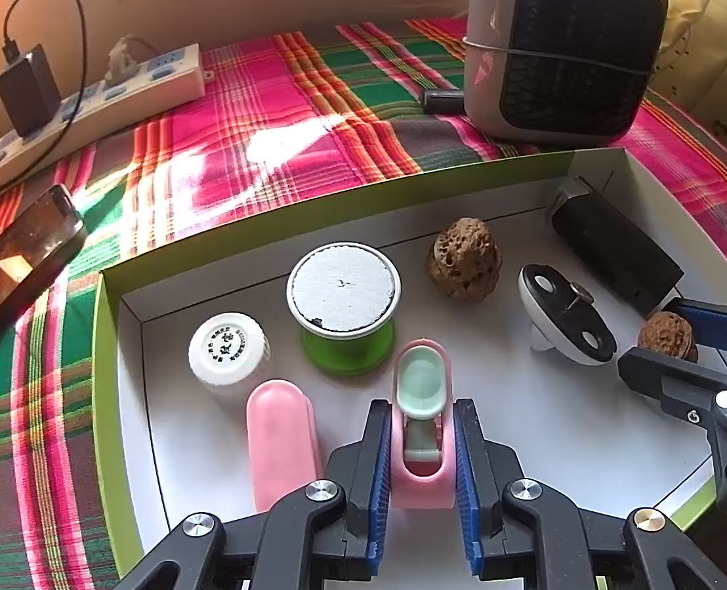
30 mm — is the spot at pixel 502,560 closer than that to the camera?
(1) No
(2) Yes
1

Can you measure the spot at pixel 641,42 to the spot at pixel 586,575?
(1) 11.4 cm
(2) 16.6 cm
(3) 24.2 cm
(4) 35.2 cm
3

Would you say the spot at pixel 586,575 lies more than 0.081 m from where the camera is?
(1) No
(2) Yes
1

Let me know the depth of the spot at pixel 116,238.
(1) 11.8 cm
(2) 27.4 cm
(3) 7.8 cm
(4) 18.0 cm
4

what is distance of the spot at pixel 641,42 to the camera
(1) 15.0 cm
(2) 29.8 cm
1

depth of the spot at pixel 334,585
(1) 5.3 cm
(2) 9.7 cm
2

